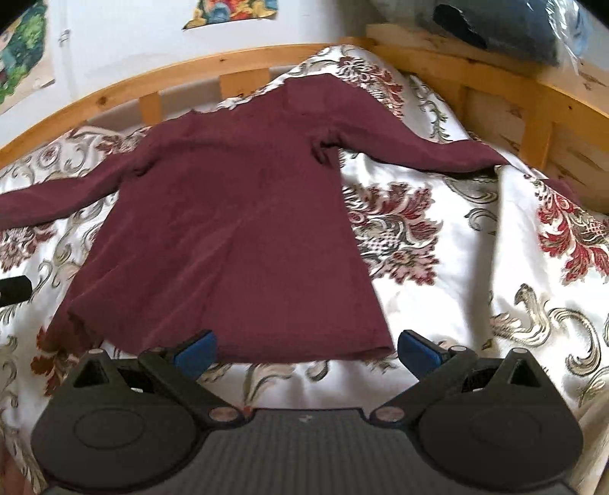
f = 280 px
Of the two, the spot at pixel column 242, row 184 and the spot at pixel column 382, row 323, the one nearest the camera is the spot at pixel column 382, row 323.
The spot at pixel column 231, row 64 lies at roughly 494 millimeters from the camera.
In the depth comparison of the spot at pixel column 506, row 344 and the spot at pixel column 300, row 242, the closer one is the spot at pixel column 506, row 344.
The estimated depth of the spot at pixel column 214, row 414 from the camera is 55 millimeters.
From the lens, the spot at pixel column 362, row 119 is about 378 millimeters away.
A straight line from the spot at pixel column 382, row 323 to the spot at pixel column 300, row 242 would be 119 millimeters long.
The actual distance between the spot at pixel column 231, row 64 and the spot at pixel column 362, row 119 is close to 356 millimeters.
